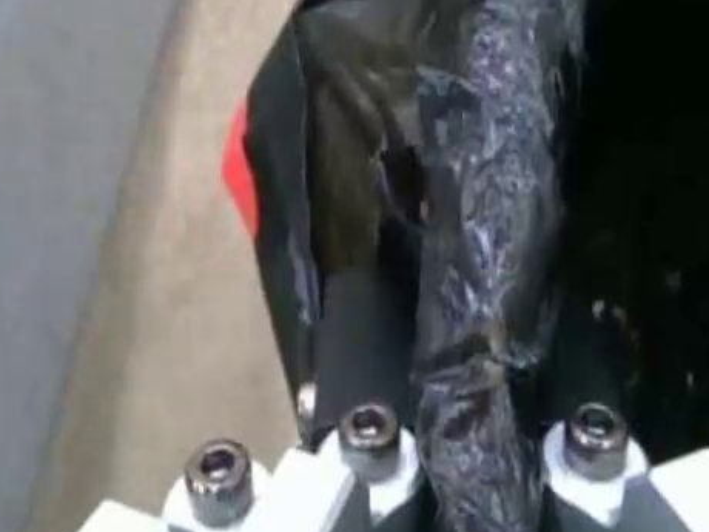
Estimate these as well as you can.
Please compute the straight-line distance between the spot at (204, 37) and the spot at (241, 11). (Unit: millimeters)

35

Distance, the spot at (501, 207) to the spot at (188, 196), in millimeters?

496

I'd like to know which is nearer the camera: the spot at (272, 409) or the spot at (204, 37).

spot at (272, 409)

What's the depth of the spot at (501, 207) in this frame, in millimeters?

100

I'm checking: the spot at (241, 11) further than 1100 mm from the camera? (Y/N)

N.

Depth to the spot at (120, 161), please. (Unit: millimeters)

577

